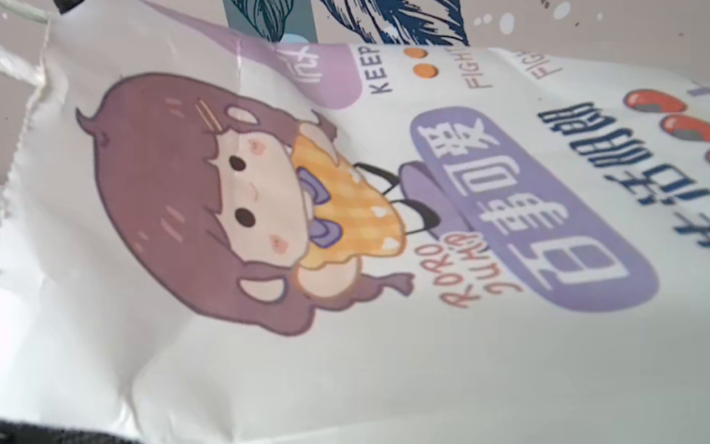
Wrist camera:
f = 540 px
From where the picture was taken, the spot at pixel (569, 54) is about 20.1 inches away.
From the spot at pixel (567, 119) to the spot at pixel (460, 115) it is 1.3 inches.
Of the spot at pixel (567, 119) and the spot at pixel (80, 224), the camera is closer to the spot at pixel (80, 224).
